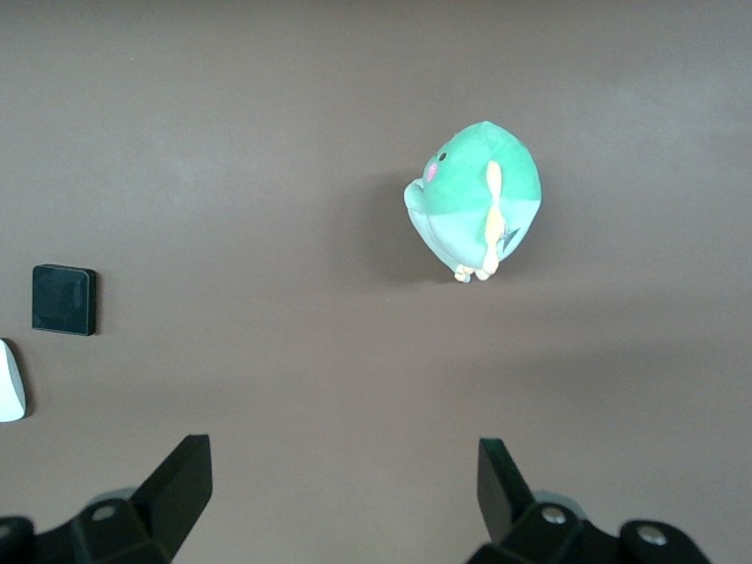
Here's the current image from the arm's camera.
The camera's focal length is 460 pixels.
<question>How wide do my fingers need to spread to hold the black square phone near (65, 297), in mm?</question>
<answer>~78 millimetres</answer>
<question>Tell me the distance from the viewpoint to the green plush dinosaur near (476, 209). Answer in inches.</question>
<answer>~15.0 inches</answer>
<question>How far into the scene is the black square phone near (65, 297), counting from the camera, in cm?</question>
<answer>~56.6 centimetres</answer>
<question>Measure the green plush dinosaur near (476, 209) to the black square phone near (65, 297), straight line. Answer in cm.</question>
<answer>~51.7 centimetres</answer>
